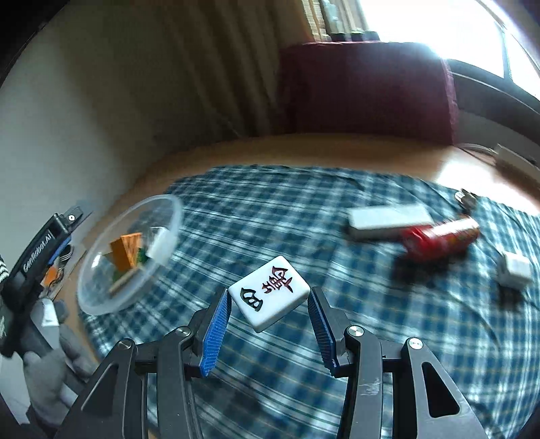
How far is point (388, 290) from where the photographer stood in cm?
15.0

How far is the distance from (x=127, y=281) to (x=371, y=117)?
55.0 centimetres

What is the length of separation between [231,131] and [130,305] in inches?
26.58

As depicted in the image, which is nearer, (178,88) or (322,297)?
(322,297)

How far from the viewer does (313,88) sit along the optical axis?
0.420 m

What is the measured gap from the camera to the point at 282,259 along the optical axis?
123 mm

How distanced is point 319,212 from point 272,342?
15.1cm

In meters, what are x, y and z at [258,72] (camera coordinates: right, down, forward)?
(-0.039, -0.509, 0.490)

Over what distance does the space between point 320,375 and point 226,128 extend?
2.571 feet

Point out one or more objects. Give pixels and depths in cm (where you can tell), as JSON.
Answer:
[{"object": "metal clip", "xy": [466, 198]}, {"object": "white bar", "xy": [388, 220], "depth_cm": 18.2}, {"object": "blue plaid cloth", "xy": [303, 371], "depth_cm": 12.5}, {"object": "bowl", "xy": [101, 294], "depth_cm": 23.7}, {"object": "white mahjong tile", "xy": [269, 293], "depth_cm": 11.1}, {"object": "small white cube", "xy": [515, 270]}]

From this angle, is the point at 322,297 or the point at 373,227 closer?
the point at 322,297

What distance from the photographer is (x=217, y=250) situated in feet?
0.773

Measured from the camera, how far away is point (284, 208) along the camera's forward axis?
0.848 feet

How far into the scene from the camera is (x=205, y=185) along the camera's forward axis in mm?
365

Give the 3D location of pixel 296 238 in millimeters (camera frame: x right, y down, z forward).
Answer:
(26, 0, 216)

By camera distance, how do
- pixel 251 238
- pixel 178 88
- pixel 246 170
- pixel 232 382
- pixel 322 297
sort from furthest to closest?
pixel 178 88
pixel 246 170
pixel 251 238
pixel 232 382
pixel 322 297

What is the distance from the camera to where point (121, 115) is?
1.499 feet

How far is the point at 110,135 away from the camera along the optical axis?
45.2cm
